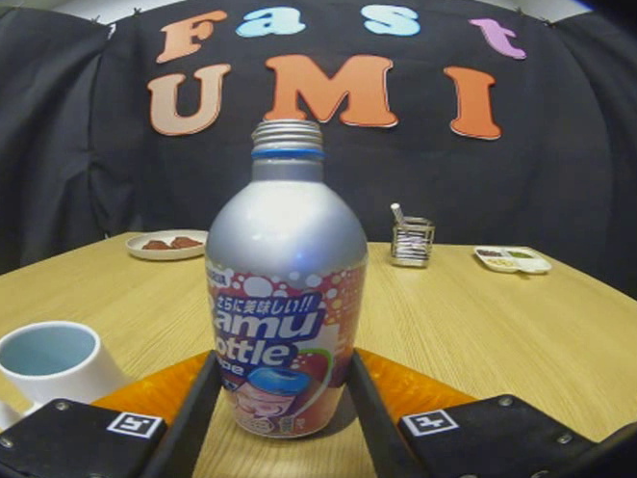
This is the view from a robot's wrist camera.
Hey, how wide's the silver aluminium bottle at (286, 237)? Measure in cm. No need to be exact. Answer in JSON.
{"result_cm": 6}
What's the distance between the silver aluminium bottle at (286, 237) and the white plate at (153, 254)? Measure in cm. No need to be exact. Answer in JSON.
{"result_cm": 57}
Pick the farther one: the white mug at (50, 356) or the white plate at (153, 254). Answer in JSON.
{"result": "white plate"}
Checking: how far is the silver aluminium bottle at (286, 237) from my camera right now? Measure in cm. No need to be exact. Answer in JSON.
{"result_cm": 10}
